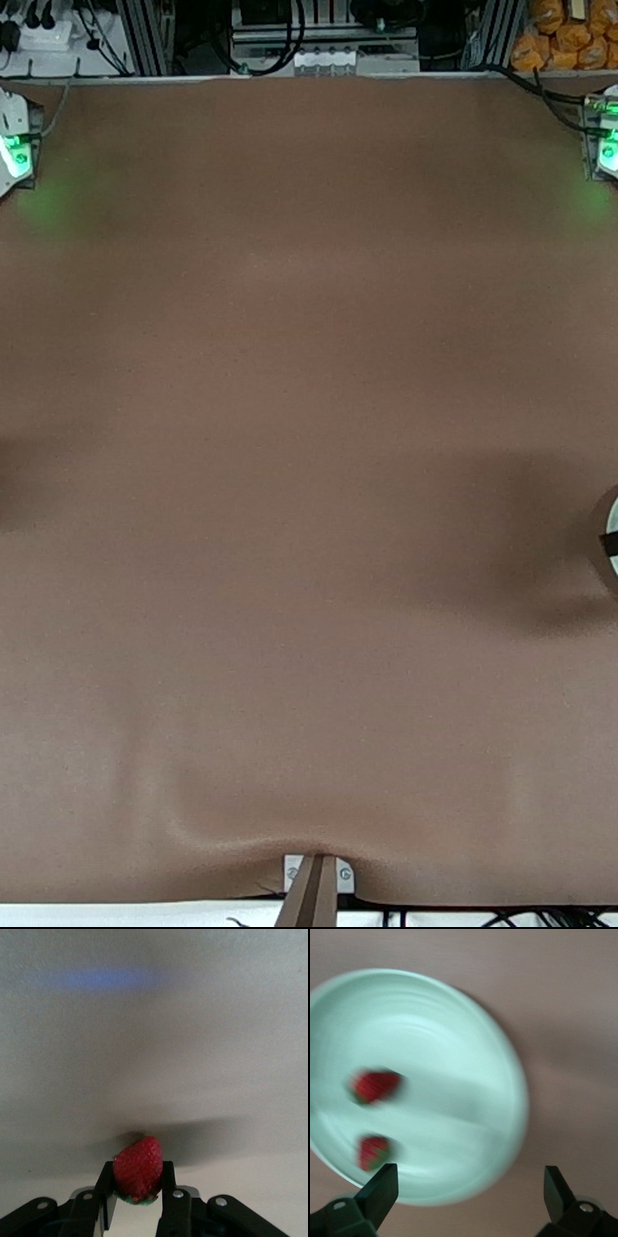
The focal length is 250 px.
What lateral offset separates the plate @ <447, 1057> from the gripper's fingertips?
2.2 centimeters to the left.
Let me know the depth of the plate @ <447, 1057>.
About 20.0 centimeters.
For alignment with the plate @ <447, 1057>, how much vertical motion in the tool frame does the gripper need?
8.1 centimeters up.
